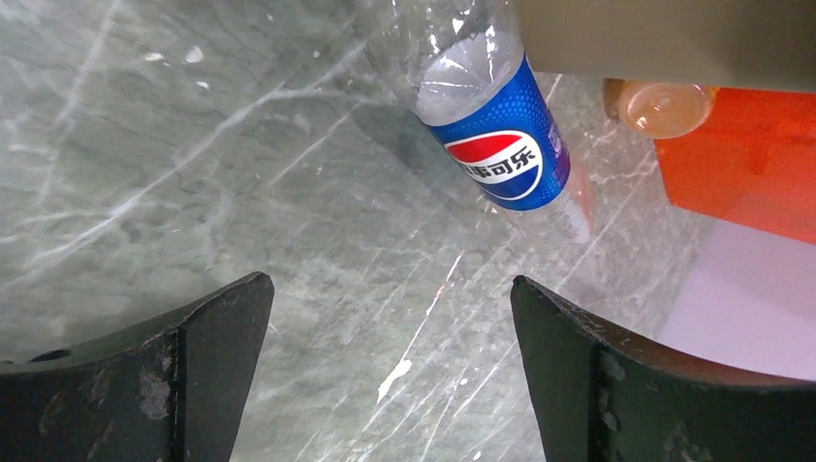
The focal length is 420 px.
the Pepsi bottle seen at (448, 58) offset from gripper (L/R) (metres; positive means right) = 0.022
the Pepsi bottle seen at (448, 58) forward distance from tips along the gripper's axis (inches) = 3.0
